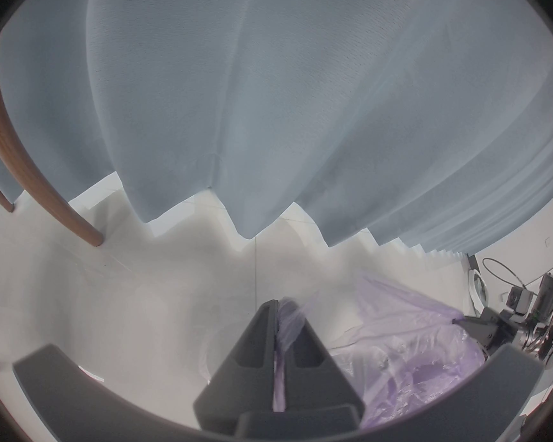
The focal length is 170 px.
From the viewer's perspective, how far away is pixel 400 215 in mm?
350

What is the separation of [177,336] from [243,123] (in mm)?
315

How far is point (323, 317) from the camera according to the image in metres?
0.327

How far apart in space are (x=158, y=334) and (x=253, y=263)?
21.3 cm

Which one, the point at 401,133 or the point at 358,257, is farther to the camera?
the point at 358,257

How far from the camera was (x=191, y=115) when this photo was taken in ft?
0.501

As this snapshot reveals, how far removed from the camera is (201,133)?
0.186 metres

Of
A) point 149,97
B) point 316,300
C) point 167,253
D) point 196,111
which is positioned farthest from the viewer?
point 316,300

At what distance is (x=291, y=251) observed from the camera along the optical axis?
0.376m

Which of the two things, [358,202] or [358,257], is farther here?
[358,257]

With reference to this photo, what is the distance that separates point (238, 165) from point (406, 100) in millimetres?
228

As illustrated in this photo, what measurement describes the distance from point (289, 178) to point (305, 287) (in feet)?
0.879

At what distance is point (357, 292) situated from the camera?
390 mm

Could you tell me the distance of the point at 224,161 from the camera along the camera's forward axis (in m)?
0.235

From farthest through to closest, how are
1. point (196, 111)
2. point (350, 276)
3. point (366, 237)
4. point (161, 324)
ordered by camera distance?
point (366, 237), point (350, 276), point (161, 324), point (196, 111)

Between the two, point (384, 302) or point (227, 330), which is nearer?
point (227, 330)

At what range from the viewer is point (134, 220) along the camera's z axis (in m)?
0.254

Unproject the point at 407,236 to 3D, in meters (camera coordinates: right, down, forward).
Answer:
(0.461, 0.058, 0.490)

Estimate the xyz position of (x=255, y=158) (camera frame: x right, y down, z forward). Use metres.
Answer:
(-0.024, -0.070, 0.178)

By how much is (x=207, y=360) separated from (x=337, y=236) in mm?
315

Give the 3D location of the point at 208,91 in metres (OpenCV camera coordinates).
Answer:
(-0.073, -0.137, 0.140)

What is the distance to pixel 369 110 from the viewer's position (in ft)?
0.558

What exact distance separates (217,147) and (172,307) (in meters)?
0.263
